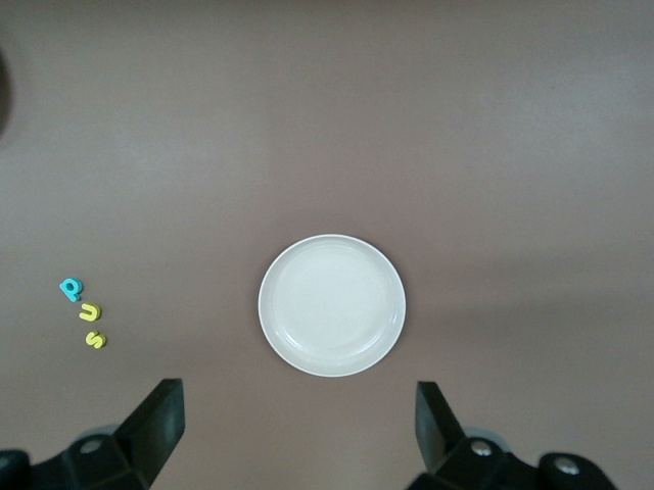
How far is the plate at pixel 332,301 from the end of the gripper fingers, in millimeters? 386 millimeters.
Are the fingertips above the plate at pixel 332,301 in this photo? No.
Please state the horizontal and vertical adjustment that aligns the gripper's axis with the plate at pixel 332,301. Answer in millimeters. 19 millimeters right and 61 millimeters down.
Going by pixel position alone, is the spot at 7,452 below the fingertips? Yes.
